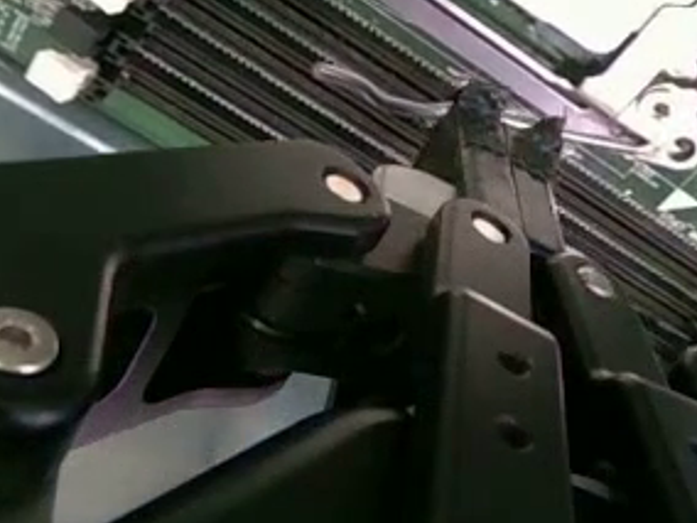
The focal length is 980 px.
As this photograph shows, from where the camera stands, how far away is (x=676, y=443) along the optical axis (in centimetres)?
9.1

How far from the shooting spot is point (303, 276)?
106 millimetres

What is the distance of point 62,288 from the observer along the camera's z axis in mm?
81

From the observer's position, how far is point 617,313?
118 millimetres

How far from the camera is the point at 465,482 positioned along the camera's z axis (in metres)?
0.07

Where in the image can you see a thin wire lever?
[376,87]

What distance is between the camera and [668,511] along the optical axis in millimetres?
83

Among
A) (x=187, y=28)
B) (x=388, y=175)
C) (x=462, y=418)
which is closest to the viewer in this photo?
(x=462, y=418)

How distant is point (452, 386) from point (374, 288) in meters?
0.03

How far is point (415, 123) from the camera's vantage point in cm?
18.8

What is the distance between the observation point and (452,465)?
7.6 centimetres

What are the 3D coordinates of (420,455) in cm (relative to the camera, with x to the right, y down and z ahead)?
(0.6, 1.6, 8.0)

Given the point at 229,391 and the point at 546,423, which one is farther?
the point at 229,391

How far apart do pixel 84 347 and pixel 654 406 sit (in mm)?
55

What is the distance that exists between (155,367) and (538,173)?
7.2 cm

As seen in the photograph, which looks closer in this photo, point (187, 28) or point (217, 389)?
point (217, 389)

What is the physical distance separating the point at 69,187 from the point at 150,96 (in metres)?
0.10

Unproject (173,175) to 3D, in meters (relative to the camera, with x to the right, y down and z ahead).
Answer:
(-0.018, -0.009, 0.101)
